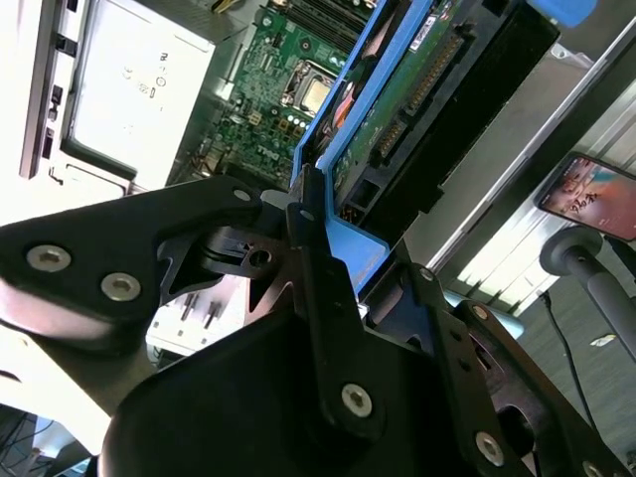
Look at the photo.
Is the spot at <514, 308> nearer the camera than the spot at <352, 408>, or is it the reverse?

the spot at <352, 408>

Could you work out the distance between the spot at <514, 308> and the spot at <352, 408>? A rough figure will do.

61 centimeters

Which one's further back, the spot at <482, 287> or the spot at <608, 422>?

the spot at <608, 422>

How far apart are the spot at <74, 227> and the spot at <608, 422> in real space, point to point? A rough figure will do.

283 centimeters

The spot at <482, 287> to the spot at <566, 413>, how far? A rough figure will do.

52 centimeters

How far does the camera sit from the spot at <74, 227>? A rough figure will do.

8 centimeters

